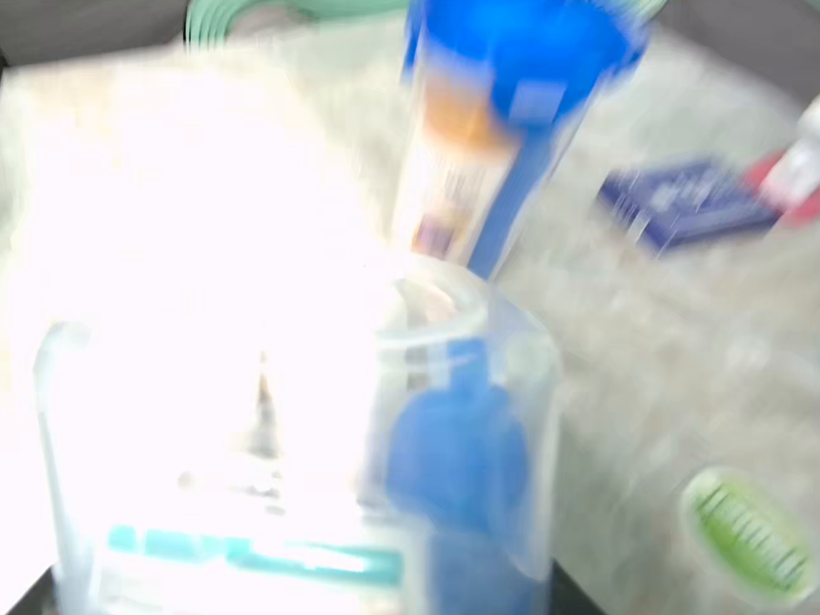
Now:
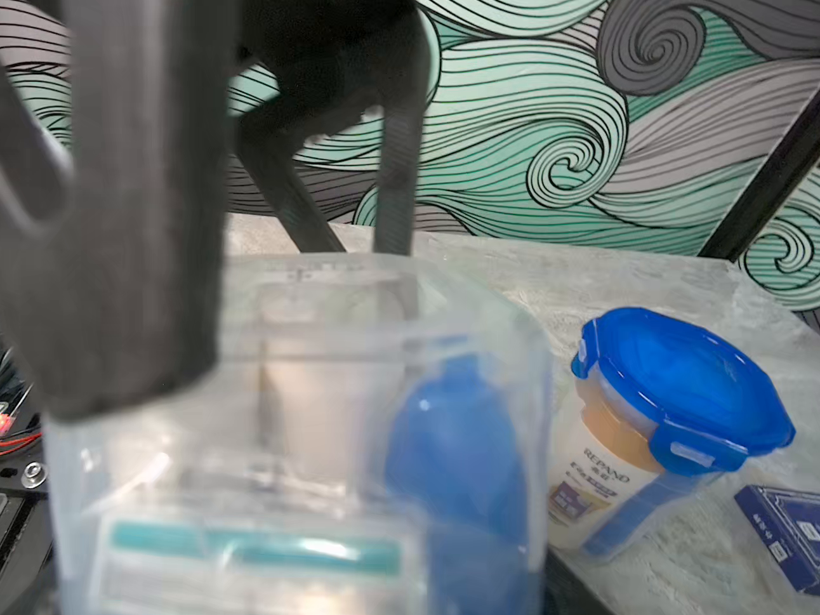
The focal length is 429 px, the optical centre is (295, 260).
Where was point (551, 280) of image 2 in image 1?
hidden
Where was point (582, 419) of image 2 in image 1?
[429, 124]
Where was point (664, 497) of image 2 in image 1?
[526, 187]
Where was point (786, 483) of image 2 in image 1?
[643, 157]
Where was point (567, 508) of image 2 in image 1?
[435, 242]
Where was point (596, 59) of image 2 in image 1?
out of view
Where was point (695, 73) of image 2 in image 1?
out of view
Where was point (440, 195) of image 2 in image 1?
out of view
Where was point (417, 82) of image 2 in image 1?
out of view
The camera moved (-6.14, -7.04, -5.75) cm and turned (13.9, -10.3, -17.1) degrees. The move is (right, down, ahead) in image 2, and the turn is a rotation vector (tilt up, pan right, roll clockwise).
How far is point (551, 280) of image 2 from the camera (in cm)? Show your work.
Match in image 1: hidden, so can't triangulate
Estimated depth: about 55.2 cm
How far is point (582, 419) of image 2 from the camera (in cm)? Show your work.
Match in image 1: (429, 124)
Lens distortion: small, but non-square pixels can throw off triangulation
Estimated depth: about 24.0 cm
